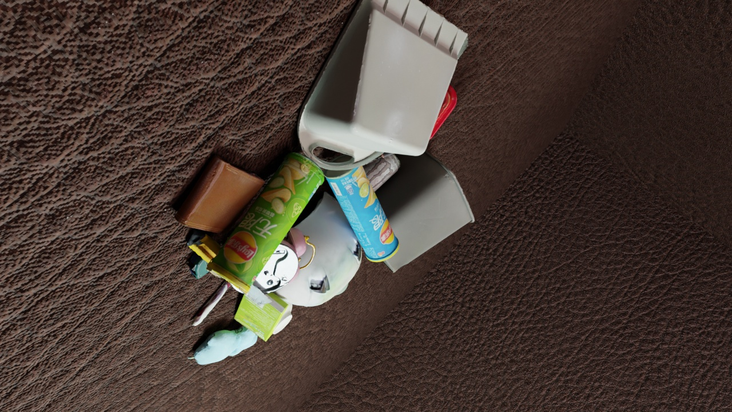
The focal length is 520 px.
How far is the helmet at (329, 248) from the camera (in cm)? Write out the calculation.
Edges: (327, 193), (293, 305)
Real span across the view ≈ 23.5 cm
Span in the image = √((327 − 293)² + (305 − 193)²) = 117 px
Distance = focal length × real span / span in the image = 520 × 23.5 / 117 = 104.4 cm
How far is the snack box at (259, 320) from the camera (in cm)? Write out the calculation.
Edges: (242, 296), (279, 322)
Real span across the view ≈ 9.1 cm
Span in the image = √((279 − 242)² + (322 − 296)²) = 45 px
Distance = focal length × real span / span in the image = 520 × 9.1 / 45 = 105.2 cm
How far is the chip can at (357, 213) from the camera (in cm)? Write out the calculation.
Edges: (342, 170), (388, 259)
Real span across the view ≈ 18.5 cm
Span in the image = √((388 − 342)² + (259 − 170)²) = 100 px
Distance = focal length × real span / span in the image = 520 × 18.5 / 100 = 96.2 cm
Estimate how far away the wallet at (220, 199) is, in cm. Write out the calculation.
Edges: (239, 169), (199, 230)
Real span across the view ≈ 10.0 cm
Span in the image = √((239 − 199)² + (230 − 169)²) = 73 px
Distance = focal length × real span / span in the image = 520 × 10.0 / 73 = 71.2 cm
